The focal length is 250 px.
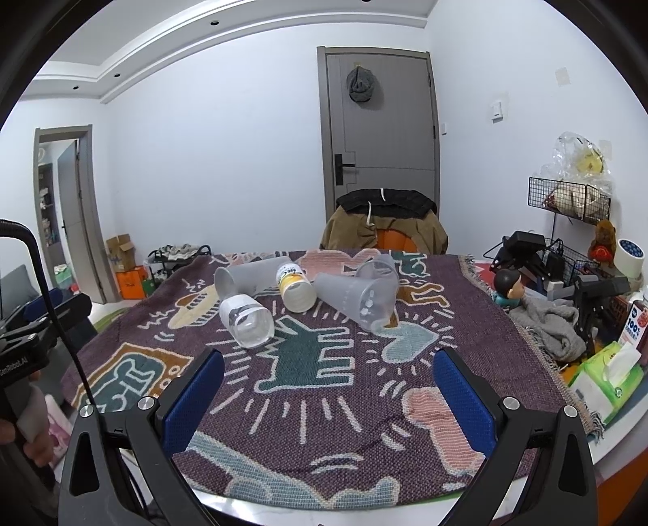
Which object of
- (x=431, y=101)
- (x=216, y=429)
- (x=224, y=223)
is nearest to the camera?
(x=216, y=429)

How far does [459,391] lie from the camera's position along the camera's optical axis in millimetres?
79

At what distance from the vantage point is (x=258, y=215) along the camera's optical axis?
1890 mm

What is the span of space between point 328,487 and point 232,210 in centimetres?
202.1

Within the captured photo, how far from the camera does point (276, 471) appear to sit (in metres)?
0.183

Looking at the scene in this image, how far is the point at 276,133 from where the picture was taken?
162.3 cm

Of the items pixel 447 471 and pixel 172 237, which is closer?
pixel 447 471

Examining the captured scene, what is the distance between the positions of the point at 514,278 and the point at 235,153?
1965 mm

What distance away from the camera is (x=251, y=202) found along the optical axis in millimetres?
1850

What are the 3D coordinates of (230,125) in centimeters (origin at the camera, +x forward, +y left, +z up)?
(159.3, 76.7, 121.0)

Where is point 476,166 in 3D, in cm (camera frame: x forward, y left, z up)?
(110.2, -81.9, 62.2)

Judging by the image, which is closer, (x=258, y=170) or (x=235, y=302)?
(x=235, y=302)

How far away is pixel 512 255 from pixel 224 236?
2017mm

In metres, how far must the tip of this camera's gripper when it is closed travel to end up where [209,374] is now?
0.064

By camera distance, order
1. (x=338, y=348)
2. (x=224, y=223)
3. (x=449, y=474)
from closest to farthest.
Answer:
(x=449, y=474) < (x=338, y=348) < (x=224, y=223)

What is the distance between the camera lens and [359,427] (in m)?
0.230

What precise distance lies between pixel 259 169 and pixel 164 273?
4.121 ft

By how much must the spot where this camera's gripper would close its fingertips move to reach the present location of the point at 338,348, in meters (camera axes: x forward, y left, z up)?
(0.232, -0.015, -0.068)

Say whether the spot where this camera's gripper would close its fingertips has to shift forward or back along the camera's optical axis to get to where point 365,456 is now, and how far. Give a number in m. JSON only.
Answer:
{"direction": "forward", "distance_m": 0.067}

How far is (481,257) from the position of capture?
1170mm

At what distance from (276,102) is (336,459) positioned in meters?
2.043

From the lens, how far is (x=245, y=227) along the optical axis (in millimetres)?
1936

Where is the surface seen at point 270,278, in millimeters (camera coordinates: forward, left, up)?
(541, 126, 0)

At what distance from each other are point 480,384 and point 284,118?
1978mm

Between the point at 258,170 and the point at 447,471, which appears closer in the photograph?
the point at 447,471

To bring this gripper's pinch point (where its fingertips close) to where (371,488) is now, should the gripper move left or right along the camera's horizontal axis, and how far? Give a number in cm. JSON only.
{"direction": "right", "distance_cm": 3.7}

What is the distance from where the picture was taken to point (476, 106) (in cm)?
91.9
